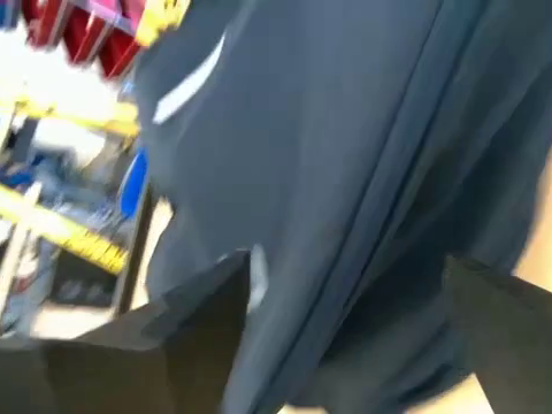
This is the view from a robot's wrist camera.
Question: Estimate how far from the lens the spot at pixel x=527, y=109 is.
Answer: 15.4 cm

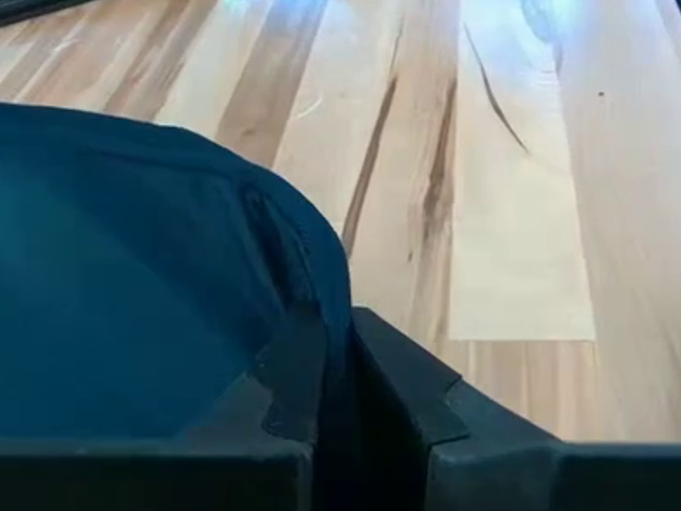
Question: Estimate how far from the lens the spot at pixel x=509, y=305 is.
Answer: 21.1 cm

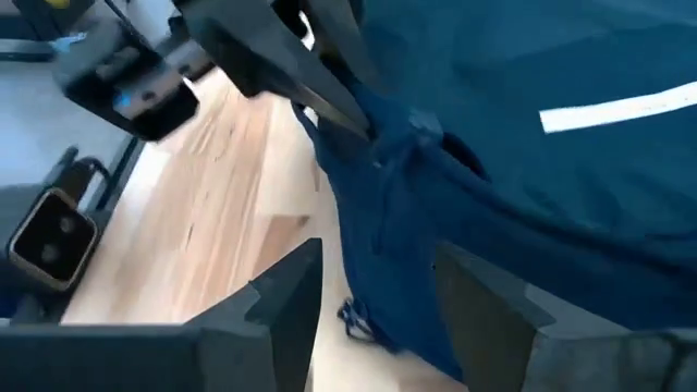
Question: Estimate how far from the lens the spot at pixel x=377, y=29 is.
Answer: 21.0 cm

